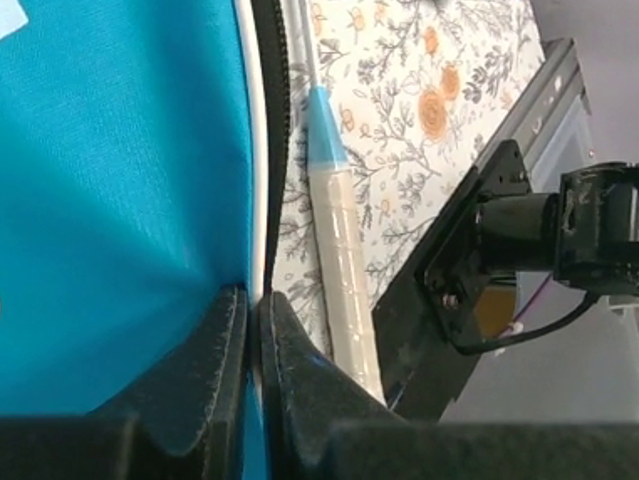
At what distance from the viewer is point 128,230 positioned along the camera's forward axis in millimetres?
129

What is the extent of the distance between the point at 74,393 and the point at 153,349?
2.1 centimetres

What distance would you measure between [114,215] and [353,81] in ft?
1.055

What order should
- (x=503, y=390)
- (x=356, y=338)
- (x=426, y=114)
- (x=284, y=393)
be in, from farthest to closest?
(x=503, y=390), (x=426, y=114), (x=356, y=338), (x=284, y=393)

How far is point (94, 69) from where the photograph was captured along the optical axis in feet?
0.398

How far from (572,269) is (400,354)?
0.443 feet

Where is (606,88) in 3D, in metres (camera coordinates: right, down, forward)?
(0.309, -0.165, 0.735)

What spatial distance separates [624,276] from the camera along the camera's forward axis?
18.05 inches

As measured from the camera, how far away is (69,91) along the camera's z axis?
12.0 centimetres

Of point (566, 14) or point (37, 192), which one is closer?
point (37, 192)

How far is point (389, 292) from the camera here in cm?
46.0

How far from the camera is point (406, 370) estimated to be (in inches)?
18.67

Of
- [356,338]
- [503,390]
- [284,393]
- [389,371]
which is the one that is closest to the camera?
[284,393]

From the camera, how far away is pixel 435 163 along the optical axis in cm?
50.7

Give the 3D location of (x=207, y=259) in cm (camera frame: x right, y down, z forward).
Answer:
(-2.3, 0.4, 13.4)

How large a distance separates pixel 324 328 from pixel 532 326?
0.309 m

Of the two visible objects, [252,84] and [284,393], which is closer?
[284,393]

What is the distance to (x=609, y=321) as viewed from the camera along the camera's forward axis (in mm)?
823

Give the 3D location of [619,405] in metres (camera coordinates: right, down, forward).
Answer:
(0.369, 0.204, 0.849)

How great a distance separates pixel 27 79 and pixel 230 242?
50 millimetres

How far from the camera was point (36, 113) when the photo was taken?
11.9cm

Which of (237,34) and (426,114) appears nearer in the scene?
(237,34)
